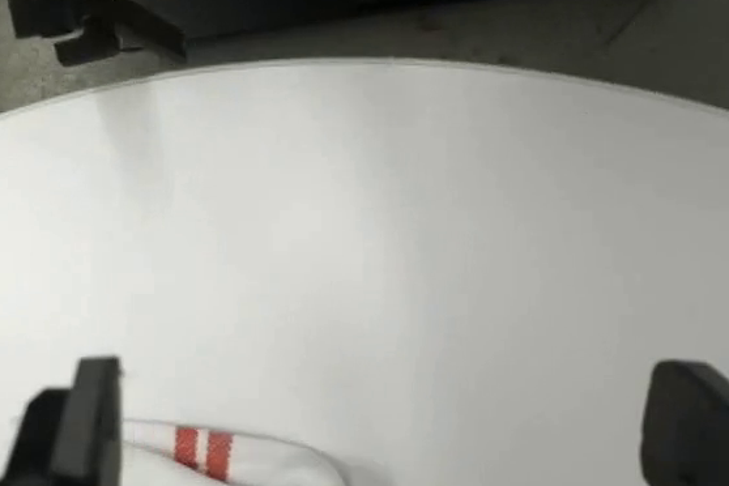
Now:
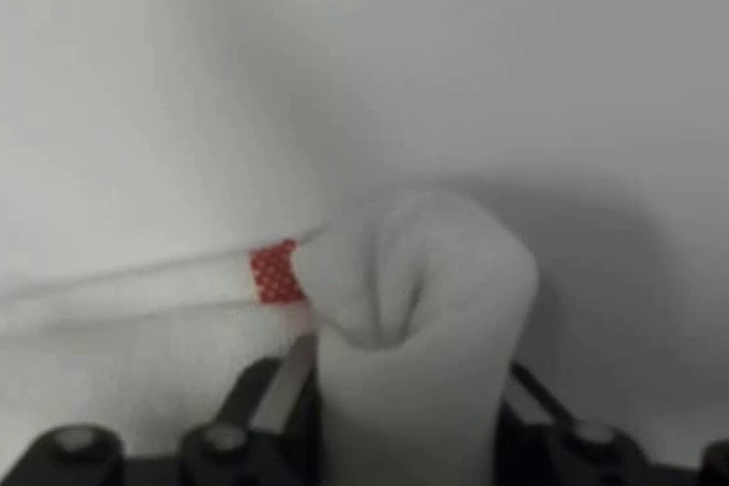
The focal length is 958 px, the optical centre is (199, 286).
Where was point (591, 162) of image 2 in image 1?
[330, 455]
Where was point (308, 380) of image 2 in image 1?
on the gripper
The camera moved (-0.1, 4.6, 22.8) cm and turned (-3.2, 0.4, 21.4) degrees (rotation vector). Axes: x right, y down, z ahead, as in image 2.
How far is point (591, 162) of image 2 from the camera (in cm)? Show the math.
Match in image 1: (330, 455)
Lens distortion: small
With the camera's turn undone = (330, 455) rotated by (3.2, -0.4, -21.4) degrees = (365, 344)
Disparity in x = 365 - 591 = -226 px
Pixels from centre = 365 - 199 = 166 px
Depth = (focal length * move right - pixels from centre * move ahead) / disparity = (958 * (-0.1) - 166 * 22.8) / (-226) = (-95.8 - 3784.8) / (-226) = -3880.6 / (-226) = 17.2 cm
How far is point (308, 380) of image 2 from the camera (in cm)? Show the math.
Match in image 1: it moves with the camera, so can't triangulate
Estimated depth ≈ 15.3 cm
